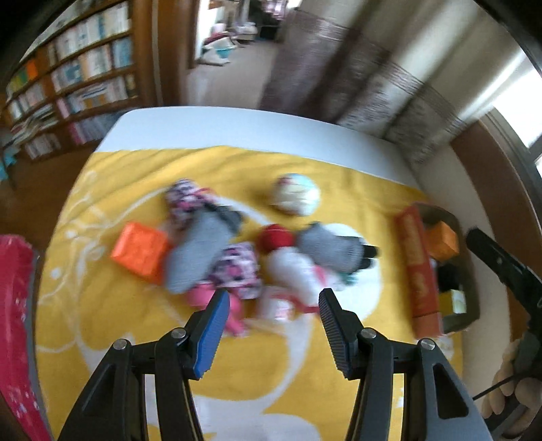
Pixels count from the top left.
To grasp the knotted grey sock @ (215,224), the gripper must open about 4 cm.
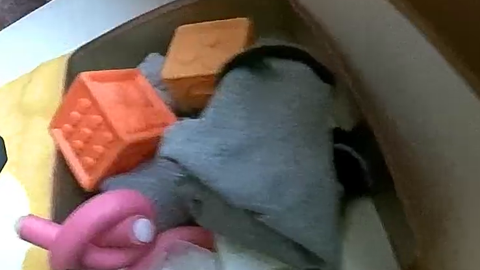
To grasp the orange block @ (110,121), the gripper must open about 7 cm.
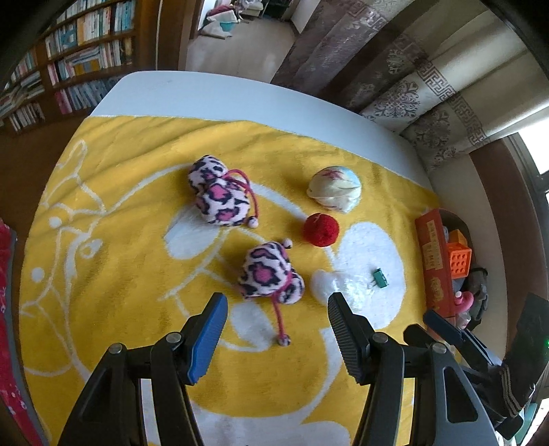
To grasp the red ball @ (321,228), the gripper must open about 4 cm.
